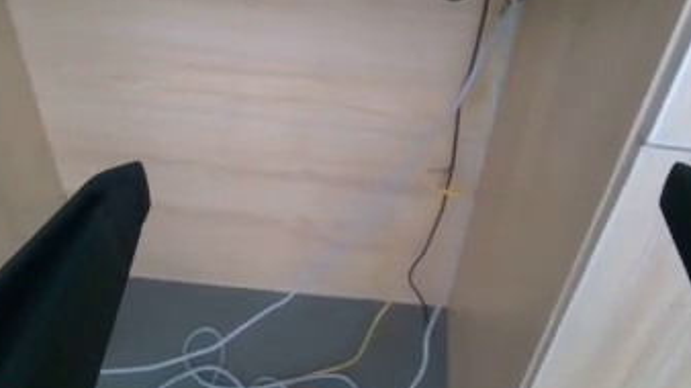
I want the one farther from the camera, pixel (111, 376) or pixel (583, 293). pixel (111, 376)
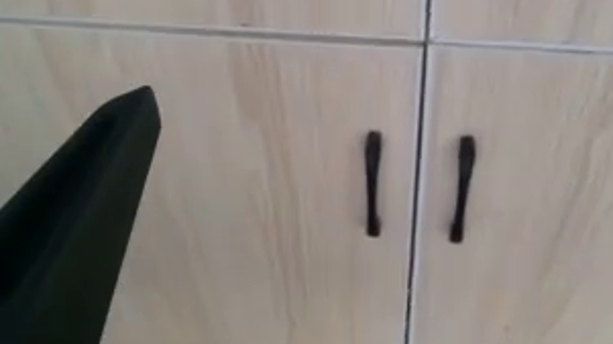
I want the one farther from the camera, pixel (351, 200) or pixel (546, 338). pixel (546, 338)
